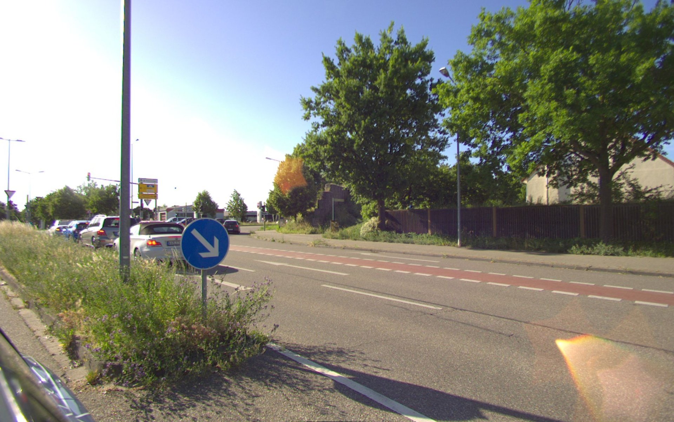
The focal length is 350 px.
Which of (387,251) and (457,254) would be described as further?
(387,251)

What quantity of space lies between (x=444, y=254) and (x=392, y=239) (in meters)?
6.60

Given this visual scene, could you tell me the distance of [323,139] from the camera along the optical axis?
67.4 ft

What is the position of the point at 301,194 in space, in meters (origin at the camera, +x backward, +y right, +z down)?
(-37.78, -3.24, -1.55)

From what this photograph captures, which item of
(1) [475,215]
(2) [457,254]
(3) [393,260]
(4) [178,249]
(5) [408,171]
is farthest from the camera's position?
(5) [408,171]

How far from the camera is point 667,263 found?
11.1 meters

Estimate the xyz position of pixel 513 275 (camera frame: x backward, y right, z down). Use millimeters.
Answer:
(-9663, 5002, 1765)

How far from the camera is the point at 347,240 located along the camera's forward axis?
76.9 ft

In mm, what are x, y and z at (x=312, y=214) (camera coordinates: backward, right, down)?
(-38272, -2132, 488)

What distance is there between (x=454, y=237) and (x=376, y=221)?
5147mm

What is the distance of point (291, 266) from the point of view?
37.7ft

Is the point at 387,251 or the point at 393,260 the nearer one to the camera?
the point at 393,260

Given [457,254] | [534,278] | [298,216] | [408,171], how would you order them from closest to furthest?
[534,278] → [457,254] → [408,171] → [298,216]

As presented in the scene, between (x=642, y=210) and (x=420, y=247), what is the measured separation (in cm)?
951

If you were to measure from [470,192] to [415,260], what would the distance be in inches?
649

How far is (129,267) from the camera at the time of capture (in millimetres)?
7513

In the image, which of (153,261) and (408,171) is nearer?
(153,261)

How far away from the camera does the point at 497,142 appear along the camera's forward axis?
56.2ft

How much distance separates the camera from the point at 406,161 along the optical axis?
72.3ft

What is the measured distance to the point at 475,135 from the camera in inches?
612

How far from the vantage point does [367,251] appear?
58.0 feet

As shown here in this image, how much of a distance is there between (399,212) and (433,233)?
2.96 m

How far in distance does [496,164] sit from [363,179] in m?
8.07
